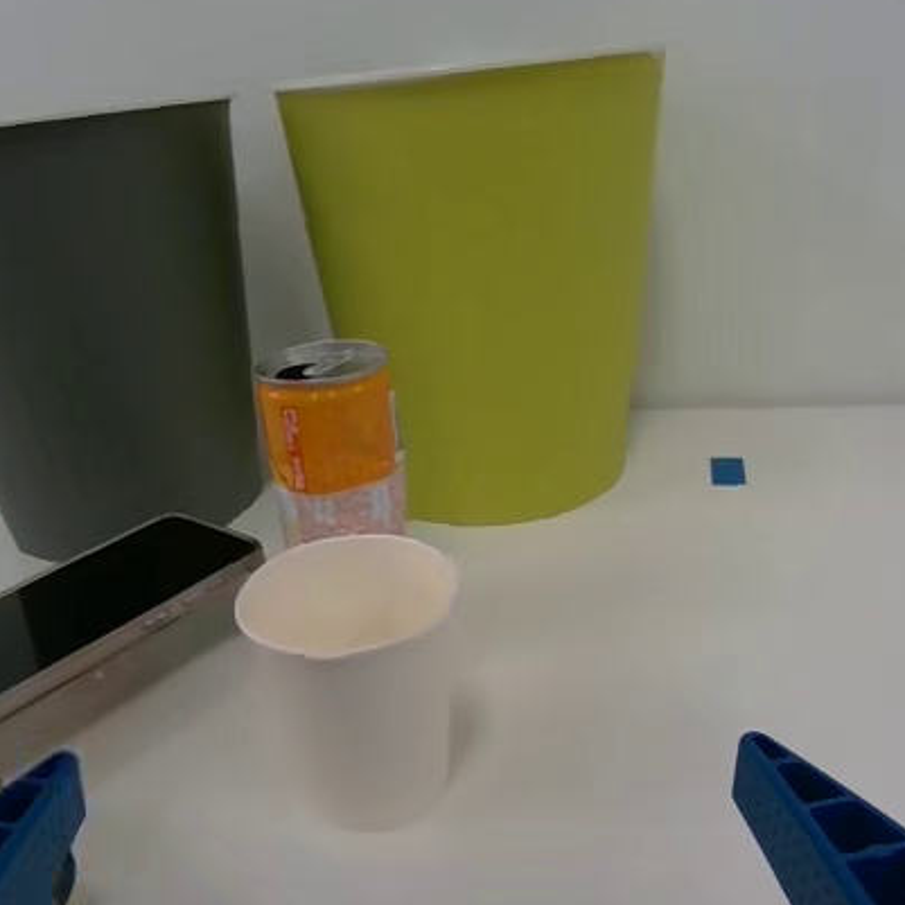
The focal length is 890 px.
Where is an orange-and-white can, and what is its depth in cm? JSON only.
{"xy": [332, 436], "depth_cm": 32.7}
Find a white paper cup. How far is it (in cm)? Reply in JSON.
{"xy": [357, 657], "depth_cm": 25.4}
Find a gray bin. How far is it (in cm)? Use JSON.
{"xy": [91, 321], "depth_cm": 42.5}
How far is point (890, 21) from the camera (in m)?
0.478
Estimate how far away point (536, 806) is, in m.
0.302
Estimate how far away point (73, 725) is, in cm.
36.6
